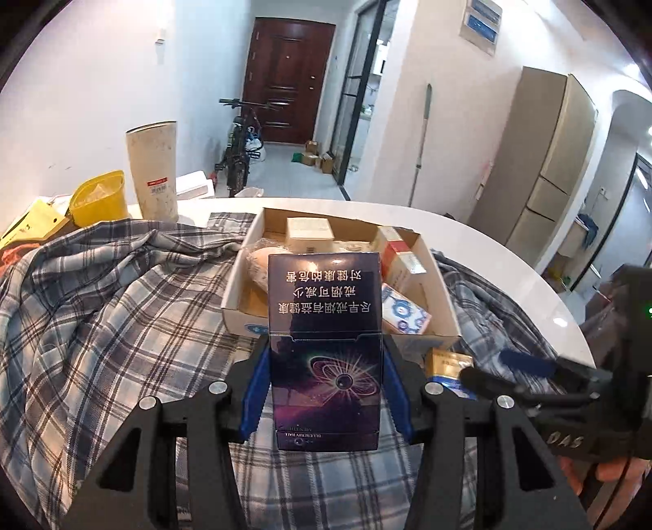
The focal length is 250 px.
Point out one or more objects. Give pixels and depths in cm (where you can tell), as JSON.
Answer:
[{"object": "dark purple cigarette box", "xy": [324, 310], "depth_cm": 10.4}, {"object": "yellow bag", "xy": [98, 200]}, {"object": "open cardboard box", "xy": [234, 294], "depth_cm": 23.5}, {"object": "cream tube", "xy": [153, 171], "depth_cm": 27.4}, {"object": "yellow pack", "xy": [448, 363], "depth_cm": 22.1}]

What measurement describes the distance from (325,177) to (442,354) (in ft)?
9.155

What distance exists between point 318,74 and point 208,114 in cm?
223.9

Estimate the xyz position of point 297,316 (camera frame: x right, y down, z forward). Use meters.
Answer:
(-0.012, 0.017, 0.104)

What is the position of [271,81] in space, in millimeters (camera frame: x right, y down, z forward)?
(-820, -2923, 2888)

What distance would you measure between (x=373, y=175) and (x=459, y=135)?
696mm

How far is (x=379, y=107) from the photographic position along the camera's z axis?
4.374 feet

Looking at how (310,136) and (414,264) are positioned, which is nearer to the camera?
(414,264)

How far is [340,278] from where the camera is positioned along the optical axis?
10.5 centimetres

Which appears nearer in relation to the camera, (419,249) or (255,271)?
(255,271)

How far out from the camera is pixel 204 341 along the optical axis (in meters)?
0.219

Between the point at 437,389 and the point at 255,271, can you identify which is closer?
the point at 437,389

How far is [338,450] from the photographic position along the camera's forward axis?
0.095 m

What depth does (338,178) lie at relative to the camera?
2.590 meters

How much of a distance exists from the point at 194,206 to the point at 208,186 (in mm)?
948

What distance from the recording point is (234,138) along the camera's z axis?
2026mm

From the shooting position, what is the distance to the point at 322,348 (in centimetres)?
10.2

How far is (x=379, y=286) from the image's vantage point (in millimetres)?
105
